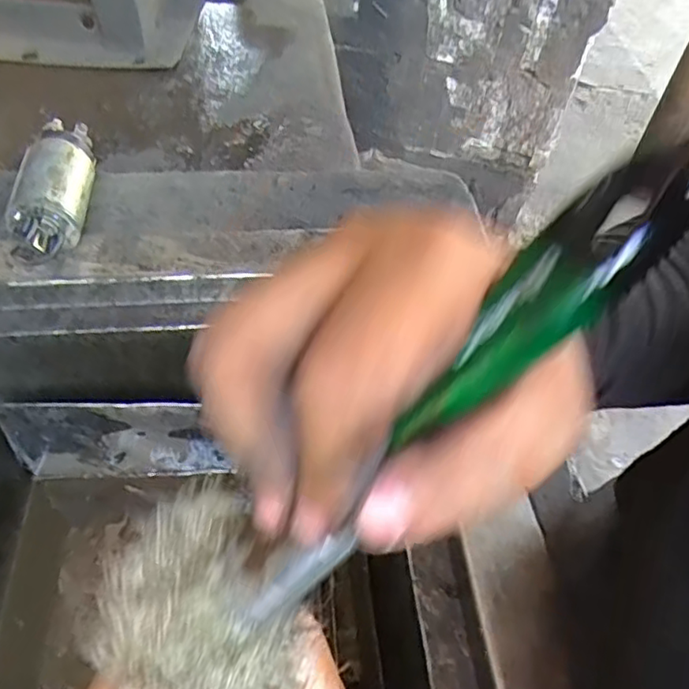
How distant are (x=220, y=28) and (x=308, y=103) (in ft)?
0.83

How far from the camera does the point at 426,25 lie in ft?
4.52

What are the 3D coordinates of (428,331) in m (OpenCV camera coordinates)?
(0.016, -0.002, 0.119)

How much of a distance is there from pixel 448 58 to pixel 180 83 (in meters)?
0.75

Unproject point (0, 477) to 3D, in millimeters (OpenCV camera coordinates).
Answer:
(-286, 110, 521)

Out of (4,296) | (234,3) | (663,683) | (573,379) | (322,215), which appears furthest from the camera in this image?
(234,3)

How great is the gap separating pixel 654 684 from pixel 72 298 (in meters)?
0.45

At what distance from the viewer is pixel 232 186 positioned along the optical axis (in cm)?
55.0

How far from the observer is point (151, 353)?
0.51 m

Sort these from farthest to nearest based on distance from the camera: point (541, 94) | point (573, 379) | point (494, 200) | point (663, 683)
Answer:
point (494, 200), point (541, 94), point (663, 683), point (573, 379)

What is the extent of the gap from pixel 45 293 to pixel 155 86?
0.51 metres

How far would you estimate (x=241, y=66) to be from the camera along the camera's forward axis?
0.94 m

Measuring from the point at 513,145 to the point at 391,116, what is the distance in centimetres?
30.9

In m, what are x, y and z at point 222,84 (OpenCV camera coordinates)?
(-0.174, -0.373, 0.900)

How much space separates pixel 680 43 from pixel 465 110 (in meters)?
1.47

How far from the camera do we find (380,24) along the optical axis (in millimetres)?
1412

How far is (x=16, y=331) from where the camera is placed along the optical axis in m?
0.48

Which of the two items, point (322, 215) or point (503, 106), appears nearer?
point (322, 215)

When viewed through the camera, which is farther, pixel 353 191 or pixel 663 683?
pixel 353 191

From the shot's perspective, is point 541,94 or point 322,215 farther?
point 541,94

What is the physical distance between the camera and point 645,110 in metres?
2.08

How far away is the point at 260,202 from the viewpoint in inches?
21.26

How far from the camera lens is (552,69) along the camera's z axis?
1360 millimetres
